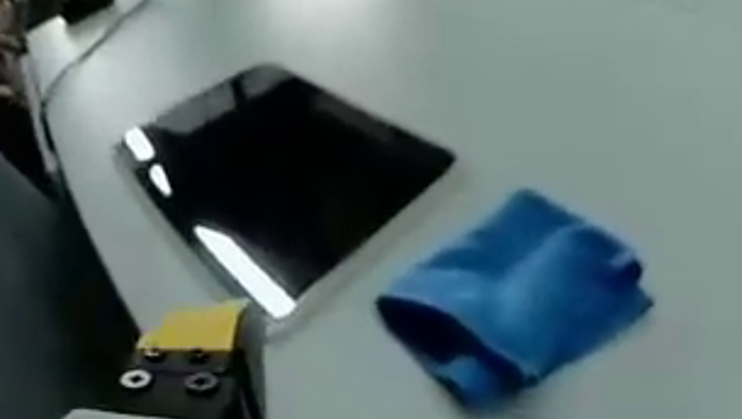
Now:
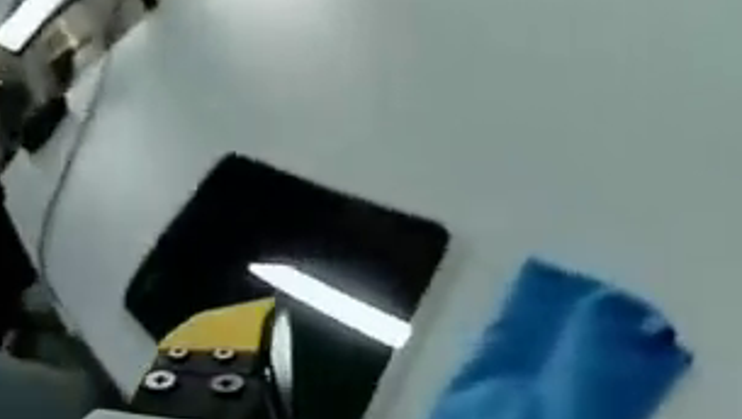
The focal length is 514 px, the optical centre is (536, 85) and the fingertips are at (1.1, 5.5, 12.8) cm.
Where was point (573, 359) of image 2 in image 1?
[540, 272]
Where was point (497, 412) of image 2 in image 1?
[459, 291]
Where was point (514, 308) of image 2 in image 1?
[497, 221]
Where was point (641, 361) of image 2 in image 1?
[602, 293]
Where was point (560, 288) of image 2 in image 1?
[544, 217]
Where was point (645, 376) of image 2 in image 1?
[604, 306]
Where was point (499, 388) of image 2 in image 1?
[465, 276]
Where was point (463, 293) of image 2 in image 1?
[454, 204]
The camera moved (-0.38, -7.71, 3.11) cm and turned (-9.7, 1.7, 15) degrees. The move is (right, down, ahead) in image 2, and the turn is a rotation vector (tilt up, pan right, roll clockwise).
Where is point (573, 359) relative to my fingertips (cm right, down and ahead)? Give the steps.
Same point in image 1: (540, 272)
Lens distortion: too large to triangulate
Depth ≈ 19.9 cm
Right of the camera ≈ 1.6 cm
Down from the camera ≈ 11.9 cm
From the fingertips = (right, down, depth) - fingertips = (1.6, 11.9, 19.9) - (1.1, 5.5, 12.8) = (0.5, 6.4, 7.1) cm
Between the fingers? no
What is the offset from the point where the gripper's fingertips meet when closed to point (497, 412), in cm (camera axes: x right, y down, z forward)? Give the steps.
Same point in image 1: (459, 291)
Lens distortion: too large to triangulate
Depth ≈ 17.7 cm
Right of the camera ≈ -1.6 cm
Down from the camera ≈ 13.3 cm
From the fingertips = (right, down, depth) - fingertips = (-1.6, 13.3, 17.7) - (1.1, 5.5, 12.8) = (-2.7, 7.8, 4.9) cm
Between the fingers? no
